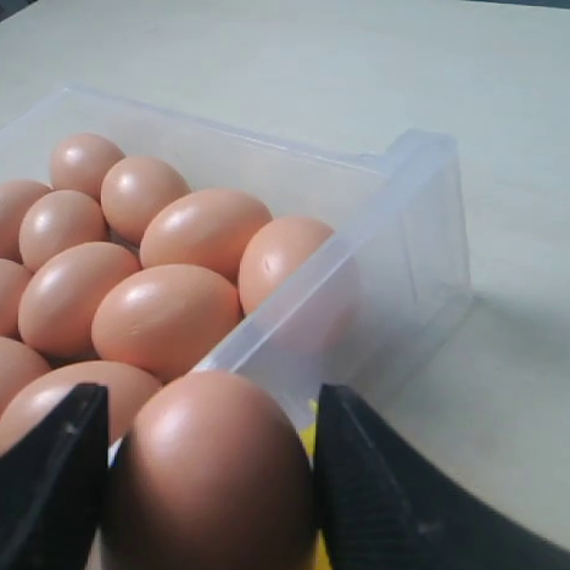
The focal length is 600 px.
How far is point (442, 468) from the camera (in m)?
0.193
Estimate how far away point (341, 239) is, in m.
0.184
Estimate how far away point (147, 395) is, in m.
0.199
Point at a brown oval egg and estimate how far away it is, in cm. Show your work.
Pixel: (208, 476)
Opposite edges: (107, 478), (311, 478)
Size in pixels = 311 - 107 = 204 px
Actual size ≈ 3.6 cm
Distance from the camera = focal length · actual size / size in pixels = 600 · 3.6 / 204 = 10.6 cm
